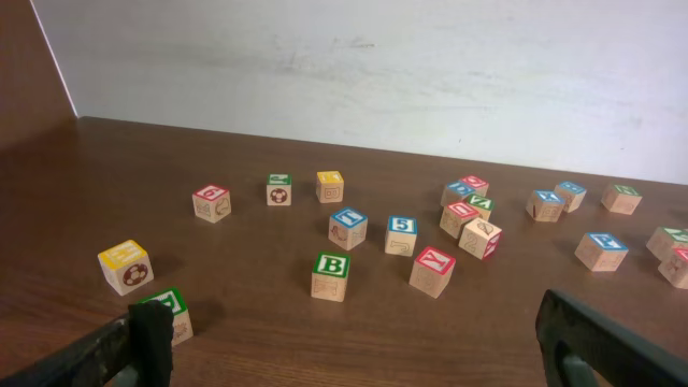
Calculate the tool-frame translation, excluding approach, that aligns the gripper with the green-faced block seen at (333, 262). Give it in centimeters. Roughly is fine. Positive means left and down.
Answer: 1, 12
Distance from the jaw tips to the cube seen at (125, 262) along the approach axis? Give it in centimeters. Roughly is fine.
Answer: 17
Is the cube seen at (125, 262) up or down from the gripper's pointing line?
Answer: down
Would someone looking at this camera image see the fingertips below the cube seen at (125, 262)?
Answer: yes
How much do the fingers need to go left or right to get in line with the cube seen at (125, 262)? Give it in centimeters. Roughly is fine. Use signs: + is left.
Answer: 19
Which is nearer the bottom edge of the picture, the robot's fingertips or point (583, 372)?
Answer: point (583, 372)
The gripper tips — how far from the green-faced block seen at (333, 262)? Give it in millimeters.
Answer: 226
